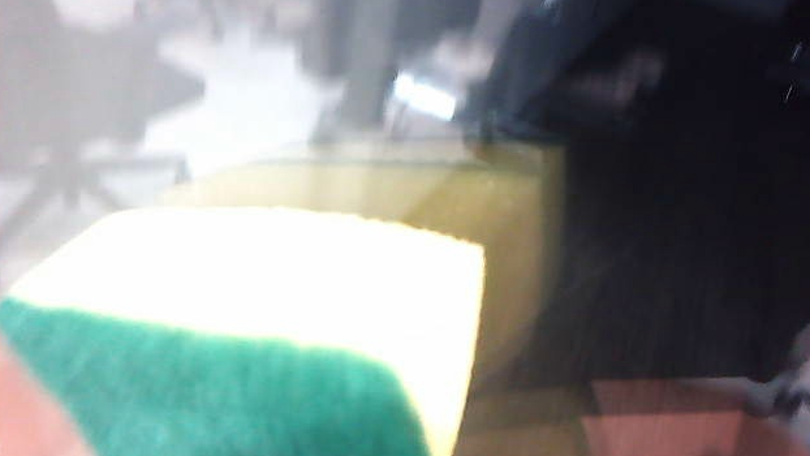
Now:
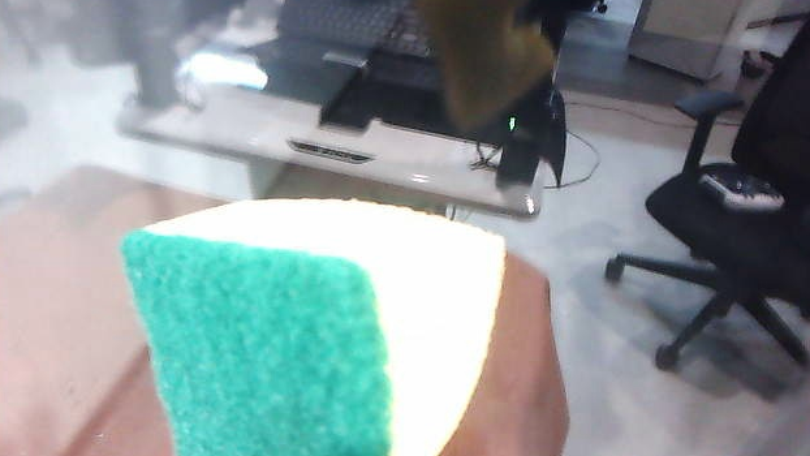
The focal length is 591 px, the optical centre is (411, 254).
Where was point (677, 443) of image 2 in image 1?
out of view
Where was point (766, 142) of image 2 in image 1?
out of view
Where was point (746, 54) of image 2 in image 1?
out of view
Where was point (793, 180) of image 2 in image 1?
out of view
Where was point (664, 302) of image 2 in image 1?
out of view
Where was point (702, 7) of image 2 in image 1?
out of view
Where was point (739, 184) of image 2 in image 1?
out of view
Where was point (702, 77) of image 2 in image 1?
out of view
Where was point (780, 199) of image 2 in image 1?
out of view
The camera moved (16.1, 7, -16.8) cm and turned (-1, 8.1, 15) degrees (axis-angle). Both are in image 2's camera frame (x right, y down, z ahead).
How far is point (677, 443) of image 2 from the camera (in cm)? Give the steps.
In image 1: out of view, so can't triangulate
Depth ≈ 146.2 cm
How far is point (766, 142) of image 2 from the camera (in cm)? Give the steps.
In image 1: out of view, so can't triangulate
Depth ≈ 164.2 cm
